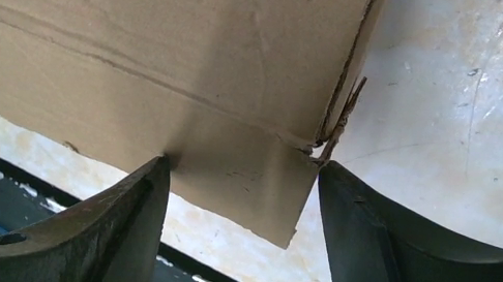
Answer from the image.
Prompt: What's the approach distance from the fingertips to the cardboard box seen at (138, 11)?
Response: The cardboard box is 22 mm ahead.

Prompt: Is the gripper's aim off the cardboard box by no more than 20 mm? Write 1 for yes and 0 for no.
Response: 0

